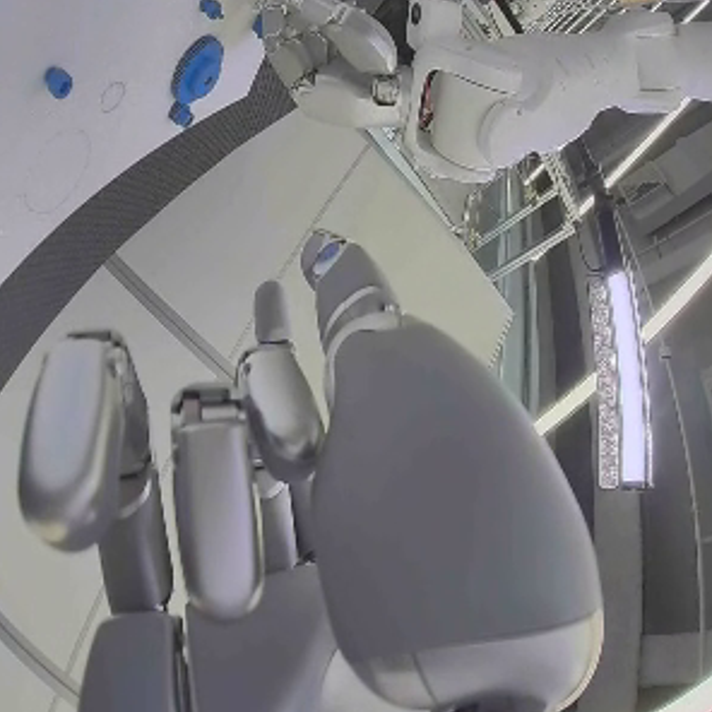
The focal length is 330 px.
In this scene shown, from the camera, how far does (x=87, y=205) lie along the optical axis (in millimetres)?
241

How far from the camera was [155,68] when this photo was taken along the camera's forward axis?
0.20 metres

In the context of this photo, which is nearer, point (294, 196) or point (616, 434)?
point (616, 434)

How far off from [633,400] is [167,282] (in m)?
1.53

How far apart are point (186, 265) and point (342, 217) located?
2.252 ft

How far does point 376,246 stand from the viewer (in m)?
1.30

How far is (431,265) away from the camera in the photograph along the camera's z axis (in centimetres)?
131.0

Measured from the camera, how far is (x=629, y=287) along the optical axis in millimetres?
520

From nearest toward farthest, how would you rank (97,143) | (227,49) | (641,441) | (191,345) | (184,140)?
(97,143), (227,49), (184,140), (641,441), (191,345)

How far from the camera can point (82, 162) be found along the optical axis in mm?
195

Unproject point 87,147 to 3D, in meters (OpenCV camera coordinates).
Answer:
(-0.218, -0.139, 0.190)

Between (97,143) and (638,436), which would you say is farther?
(638,436)

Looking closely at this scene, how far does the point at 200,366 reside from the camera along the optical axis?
1.25 metres

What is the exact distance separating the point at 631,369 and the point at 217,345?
1355mm

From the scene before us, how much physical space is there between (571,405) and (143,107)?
6.510ft

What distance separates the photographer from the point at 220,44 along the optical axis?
0.25m

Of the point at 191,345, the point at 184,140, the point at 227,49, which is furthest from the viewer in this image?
the point at 191,345

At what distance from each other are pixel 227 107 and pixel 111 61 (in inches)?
9.99

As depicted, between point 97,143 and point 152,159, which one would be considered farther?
point 152,159

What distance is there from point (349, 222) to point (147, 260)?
87.3 cm

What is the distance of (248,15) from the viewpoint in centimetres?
25.9

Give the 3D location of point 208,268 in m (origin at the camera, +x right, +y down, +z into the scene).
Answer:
(-0.616, -0.296, 1.251)

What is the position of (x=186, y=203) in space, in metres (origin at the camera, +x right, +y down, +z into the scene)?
(-0.716, -0.523, 1.207)
